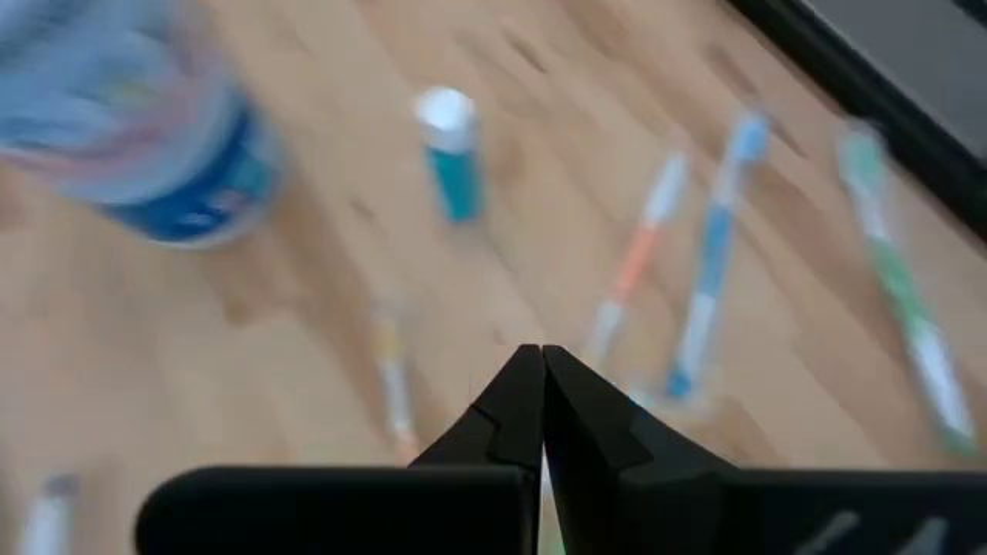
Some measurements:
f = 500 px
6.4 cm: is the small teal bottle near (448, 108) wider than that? No
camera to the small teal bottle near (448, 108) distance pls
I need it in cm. That's 23.2 cm.
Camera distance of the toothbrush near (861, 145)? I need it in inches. About 12.5 in.
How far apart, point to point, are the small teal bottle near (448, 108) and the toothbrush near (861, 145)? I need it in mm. It comes to 271 mm.
